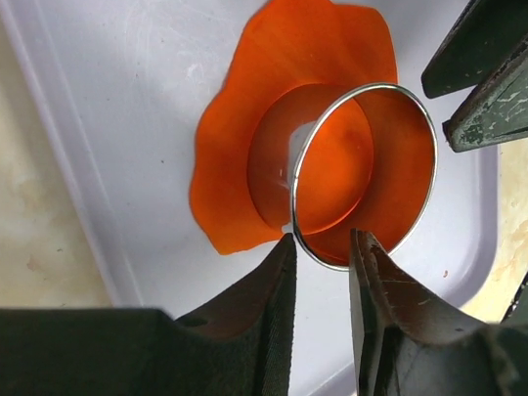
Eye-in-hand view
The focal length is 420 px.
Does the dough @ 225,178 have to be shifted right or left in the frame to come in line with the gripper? right
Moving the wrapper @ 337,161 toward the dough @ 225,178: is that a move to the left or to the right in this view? left
